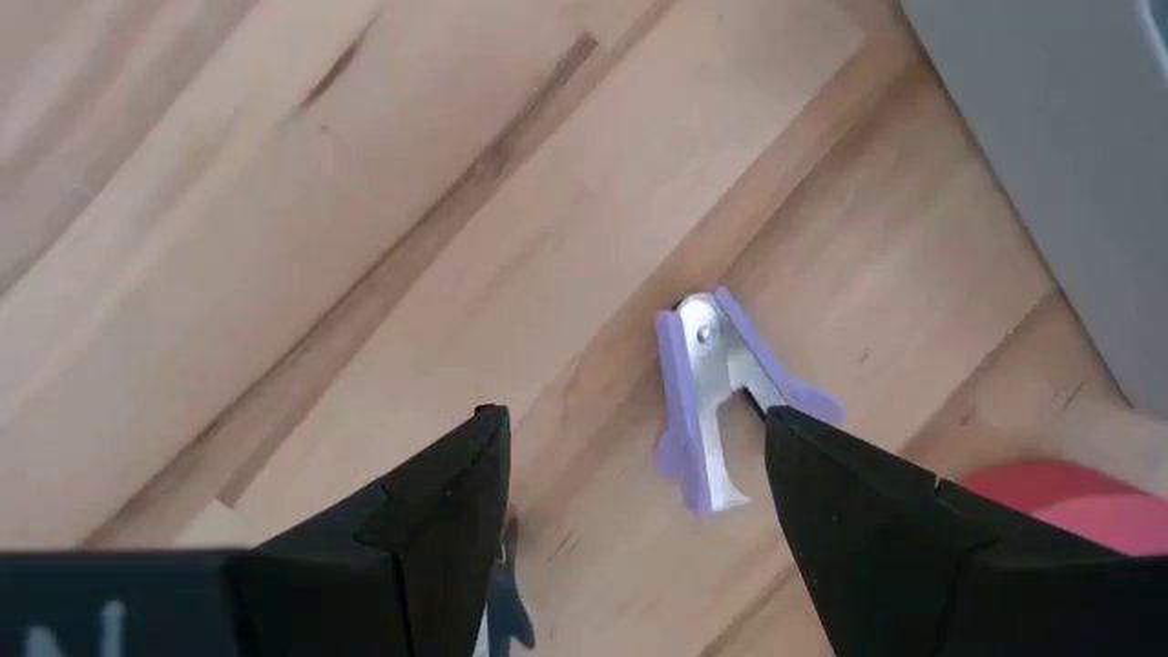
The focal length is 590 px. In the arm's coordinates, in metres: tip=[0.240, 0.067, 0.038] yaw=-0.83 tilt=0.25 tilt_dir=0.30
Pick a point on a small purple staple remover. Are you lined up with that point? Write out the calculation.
Small purple staple remover: at (719, 395)
Where the gripper would land: (607, 384)
Gap right in the image ≈ 0.025 m
Gap up in the image ≈ 0.000 m
Image right, in the arm's axes = (cos(yaw), sin(yaw)) = (cos(-0.83), sin(-0.83)) = (0.675, -0.738)
Image up, in the arm's axes = (-sin(yaw), cos(yaw)) = (0.738, 0.675)
Move = gap right · image right + gap up · image up = 0.025 · (0.675, -0.738) + 0.000 · (0.738, 0.675) = (0.017, -0.018) m
Target = tip + move = (0.240, 0.067) + (0.017, -0.018) = (0.257, 0.049) m
Distance to move = √(0.017² + (-0.018)²) = 0.025 m
Lined up (within 0.02 m)? 0.025 ≥ 0.02, so no
